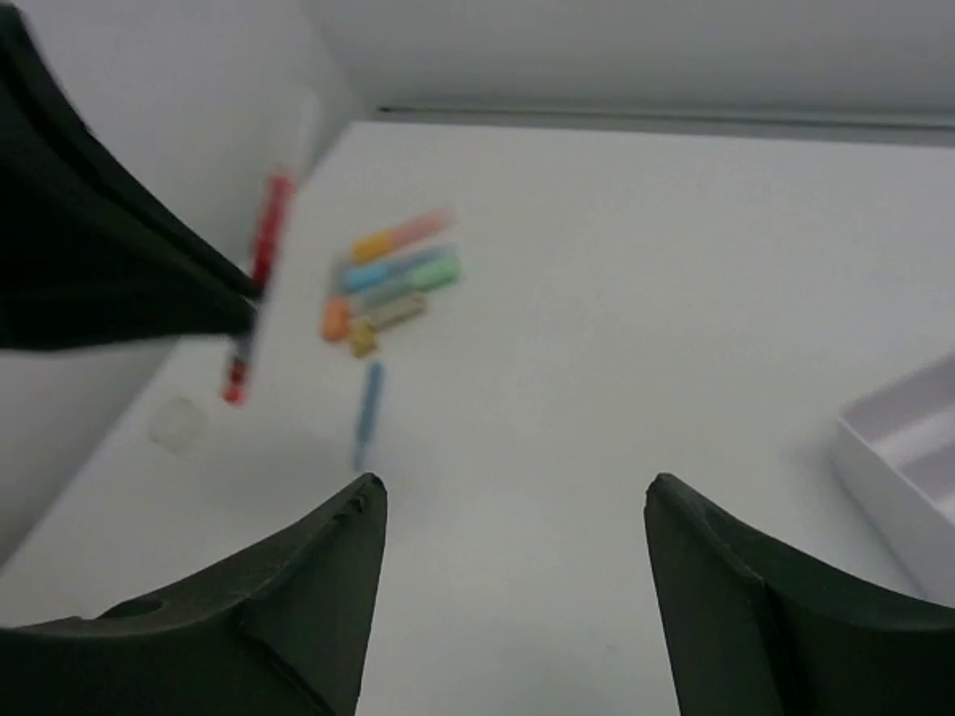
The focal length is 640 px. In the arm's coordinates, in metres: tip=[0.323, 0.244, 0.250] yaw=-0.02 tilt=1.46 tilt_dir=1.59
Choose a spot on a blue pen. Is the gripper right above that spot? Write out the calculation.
Blue pen: at (375, 374)
Spot straight below the gripper: (689, 683)
Offset right in the image ≈ -0.230 m
Offset up in the image ≈ 0.267 m
Image right, in the arm's axes = (cos(yaw), sin(yaw)) = (cos(-0.02), sin(-0.02)) = (1.000, -0.020)
Image up, in the arm's axes = (-sin(yaw), cos(yaw)) = (0.020, 1.000)
Move = offset right × image right + offset up × image up = -0.230 × (1.000, -0.020) + 0.267 × (0.020, 1.000) = (-0.225, 0.272) m
Goal = tip + move = (0.323, 0.244) + (-0.225, 0.272) = (0.098, 0.516) m
Distance to move = √((-0.225)² + 0.272²) = 0.353 m
Lined up (within 0.02 m)? 0.353 ≥ 0.02, so no
